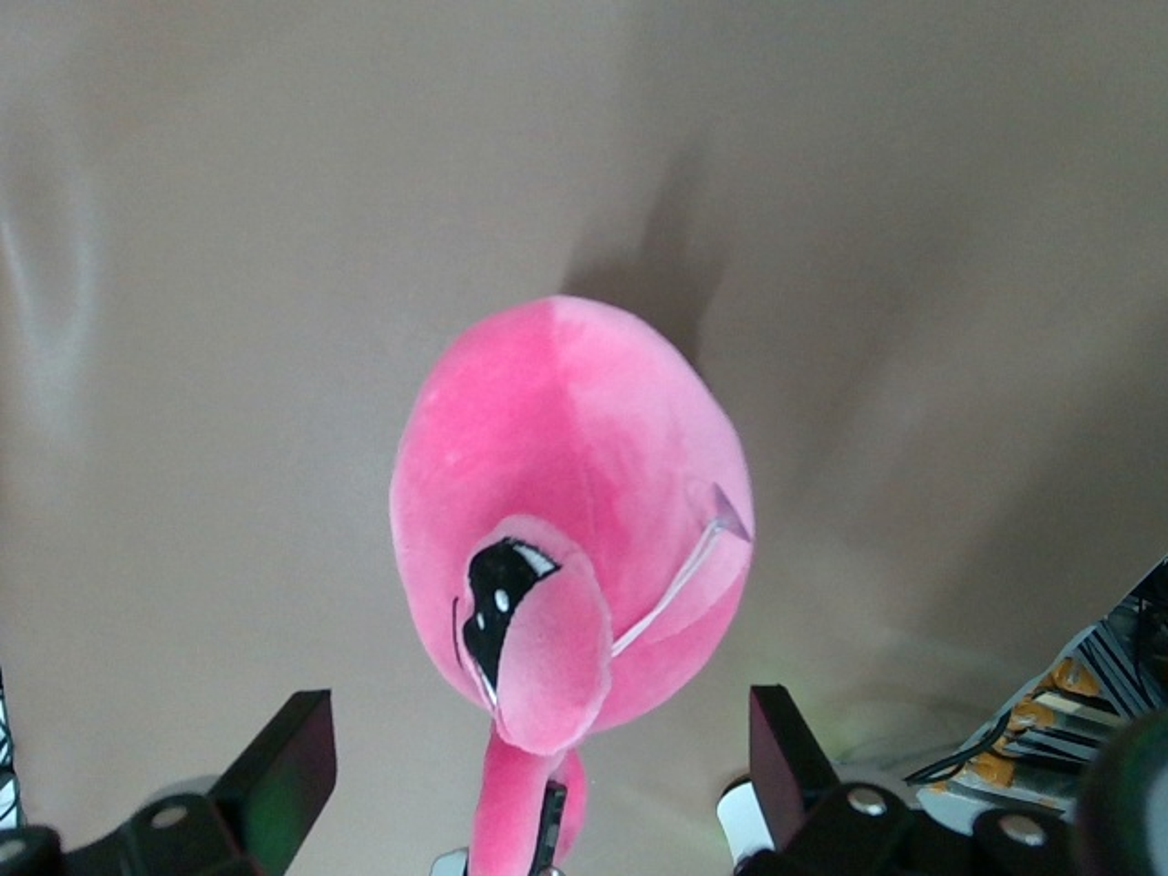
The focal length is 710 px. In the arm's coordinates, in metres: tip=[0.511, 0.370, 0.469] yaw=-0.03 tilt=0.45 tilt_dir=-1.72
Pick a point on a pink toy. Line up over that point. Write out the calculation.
Pink toy: at (568, 475)
Where the gripper would land: (553, 594)
Error right in the picture ≈ 0.001 m
Error up in the picture ≈ 0.008 m
Picture right, in the arm's axes = (cos(yaw), sin(yaw)) = (cos(-0.03), sin(-0.03)) = (1.000, -0.030)
Picture up, in the arm's axes = (-sin(yaw), cos(yaw)) = (0.030, 1.000)
Move = error right × picture right + error up × picture up = 0.001 × (1.000, -0.030) + 0.008 × (0.030, 1.000) = (0.001, 0.008) m
Goal = tip + move = (0.511, 0.370) + (0.001, 0.008) = (0.512, 0.378) m
Distance to move = √(0.001² + 0.008²) = 0.008 m
Lined up already (within 0.02 m)? 0.008 < 0.02, so yes
